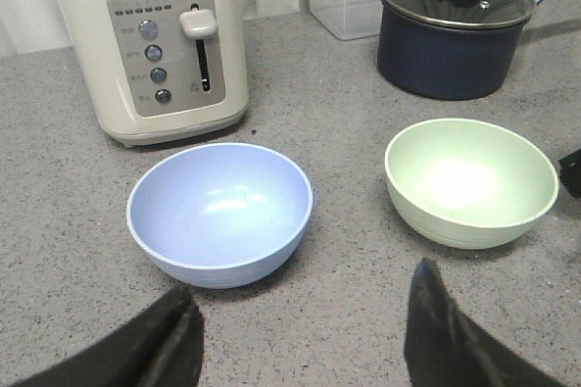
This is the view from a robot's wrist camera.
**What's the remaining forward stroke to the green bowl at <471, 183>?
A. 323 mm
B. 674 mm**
A.

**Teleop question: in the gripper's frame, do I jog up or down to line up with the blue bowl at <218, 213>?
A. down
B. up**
A.

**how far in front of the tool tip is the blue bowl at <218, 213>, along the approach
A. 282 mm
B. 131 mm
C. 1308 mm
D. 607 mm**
A.

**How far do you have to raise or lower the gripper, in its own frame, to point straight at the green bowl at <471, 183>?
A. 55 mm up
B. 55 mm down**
B.

